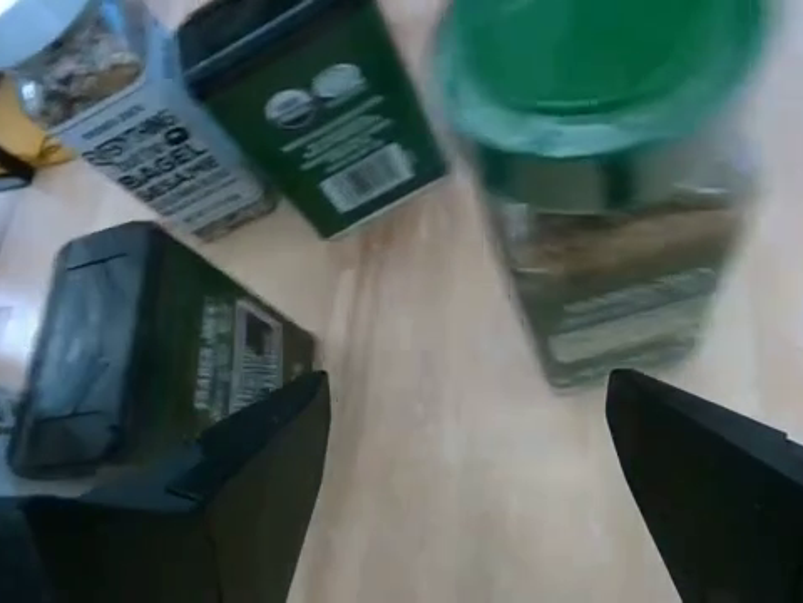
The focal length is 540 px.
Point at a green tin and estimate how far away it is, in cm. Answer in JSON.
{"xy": [293, 67], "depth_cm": 14.7}
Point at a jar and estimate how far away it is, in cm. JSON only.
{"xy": [591, 86], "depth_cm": 7.4}
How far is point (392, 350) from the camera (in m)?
0.185
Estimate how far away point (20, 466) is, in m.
0.109
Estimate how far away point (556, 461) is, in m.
0.154
